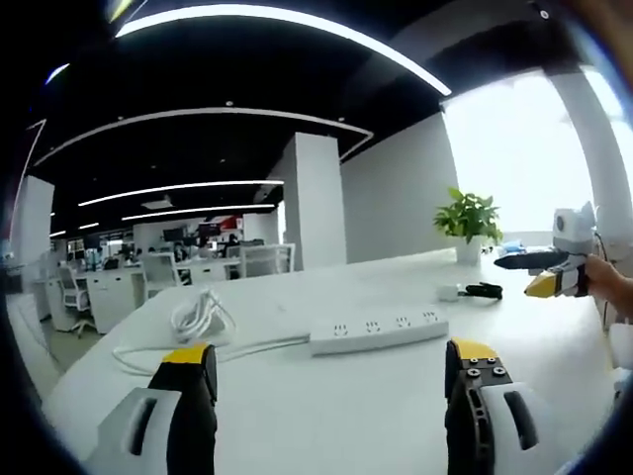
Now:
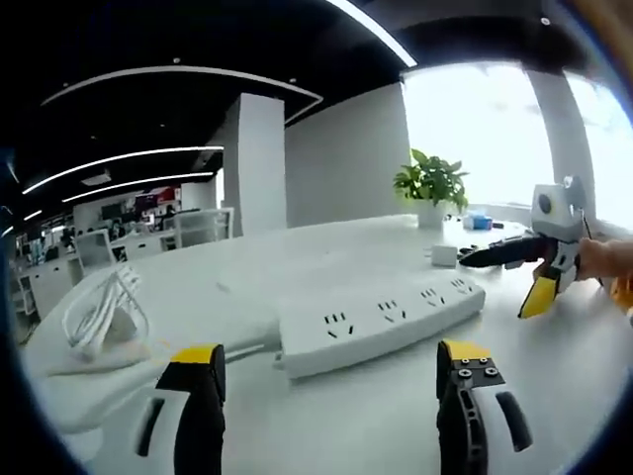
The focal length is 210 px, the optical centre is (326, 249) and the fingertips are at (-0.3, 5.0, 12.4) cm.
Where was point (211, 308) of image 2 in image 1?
[274, 320]
